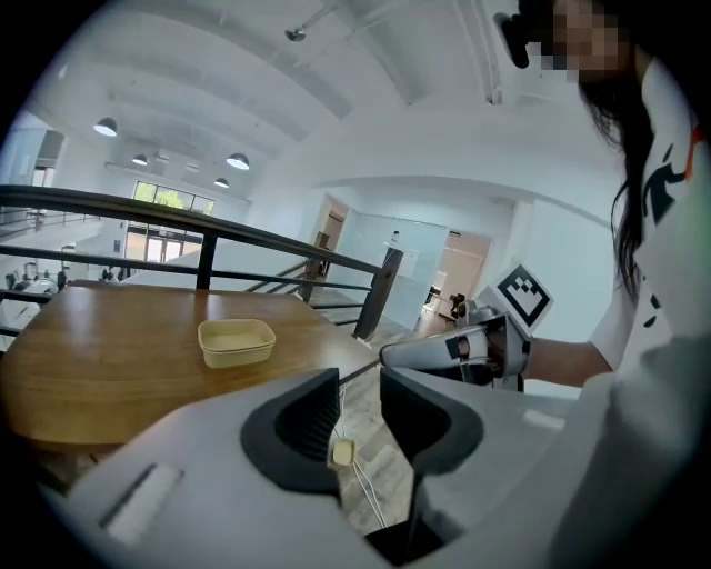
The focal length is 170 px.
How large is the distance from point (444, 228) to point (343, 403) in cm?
361.1

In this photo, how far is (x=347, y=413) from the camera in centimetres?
105.6

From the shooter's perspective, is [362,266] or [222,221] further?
[362,266]

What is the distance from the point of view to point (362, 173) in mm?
2166

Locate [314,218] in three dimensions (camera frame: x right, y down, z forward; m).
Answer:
(-0.993, -1.545, 3.579)

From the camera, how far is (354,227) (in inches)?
175.38

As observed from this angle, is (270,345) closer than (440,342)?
No

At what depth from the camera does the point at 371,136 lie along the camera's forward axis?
2.091 meters

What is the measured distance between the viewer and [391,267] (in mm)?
1868

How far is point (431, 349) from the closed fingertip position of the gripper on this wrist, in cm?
7.0

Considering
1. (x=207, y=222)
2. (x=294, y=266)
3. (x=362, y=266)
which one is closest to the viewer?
(x=207, y=222)

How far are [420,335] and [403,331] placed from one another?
1.510 ft

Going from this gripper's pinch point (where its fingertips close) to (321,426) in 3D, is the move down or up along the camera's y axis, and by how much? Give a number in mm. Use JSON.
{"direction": "down", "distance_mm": 33}

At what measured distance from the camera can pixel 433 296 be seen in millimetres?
5863

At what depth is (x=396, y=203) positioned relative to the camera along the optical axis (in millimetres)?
3521

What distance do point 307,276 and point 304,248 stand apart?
192.3 centimetres

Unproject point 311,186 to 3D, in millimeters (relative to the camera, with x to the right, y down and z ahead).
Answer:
(-946, -2015, 3007)

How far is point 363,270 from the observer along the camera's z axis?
4.890 feet

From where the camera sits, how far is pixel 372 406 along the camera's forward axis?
1206 mm

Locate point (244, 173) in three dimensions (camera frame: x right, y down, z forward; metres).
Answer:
(-3.622, -3.591, 4.143)

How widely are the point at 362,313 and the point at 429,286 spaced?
2.168m

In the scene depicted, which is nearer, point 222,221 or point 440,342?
point 440,342

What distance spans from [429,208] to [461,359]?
381.7cm

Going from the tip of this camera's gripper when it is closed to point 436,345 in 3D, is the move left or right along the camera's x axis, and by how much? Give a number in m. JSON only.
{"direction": "right", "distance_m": 0.064}

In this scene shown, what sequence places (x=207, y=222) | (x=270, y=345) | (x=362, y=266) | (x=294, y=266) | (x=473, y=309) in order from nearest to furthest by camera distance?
(x=473, y=309), (x=270, y=345), (x=207, y=222), (x=362, y=266), (x=294, y=266)

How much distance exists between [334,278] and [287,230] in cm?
163.1

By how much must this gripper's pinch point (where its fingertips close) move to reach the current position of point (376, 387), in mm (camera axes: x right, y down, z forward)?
(155, 908, 1345)
